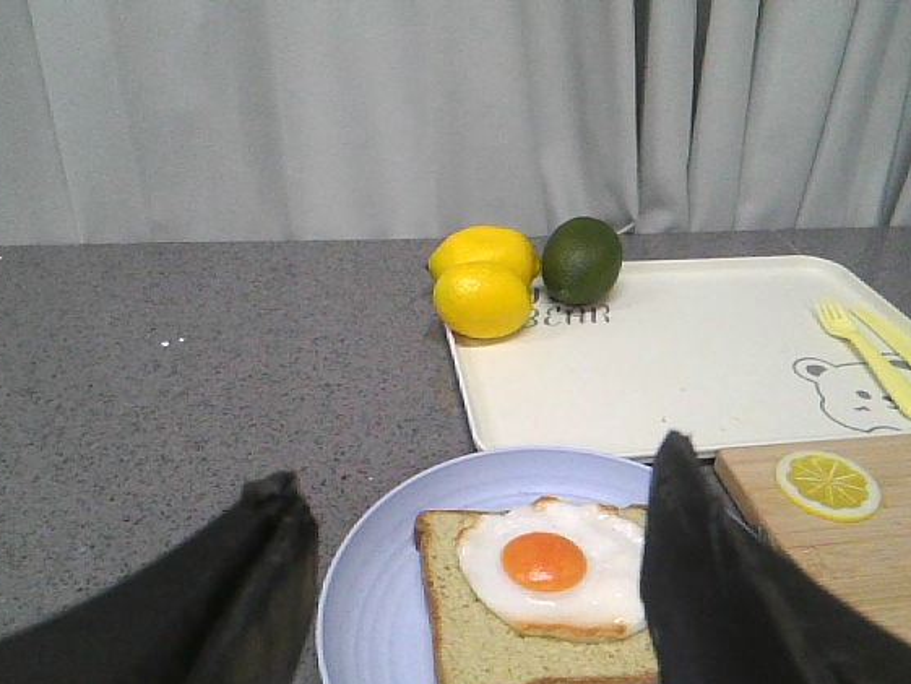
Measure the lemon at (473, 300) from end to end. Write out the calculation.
Actual size ≈ 7.4 cm
Edge pixels: (434, 300), (531, 300)
Size in pixels = 531 - 434 = 97 px
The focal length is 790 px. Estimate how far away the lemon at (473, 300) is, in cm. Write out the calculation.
Depth = focal length · actual size / size in pixels = 790 · 7.4 / 97 = 60.3 cm
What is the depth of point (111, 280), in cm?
67.9
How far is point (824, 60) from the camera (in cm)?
75.2
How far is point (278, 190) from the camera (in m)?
0.736
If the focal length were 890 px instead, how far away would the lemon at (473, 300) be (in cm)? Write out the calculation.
Depth = focal length · actual size / size in pixels = 890 · 7.4 / 97 = 67.9 cm
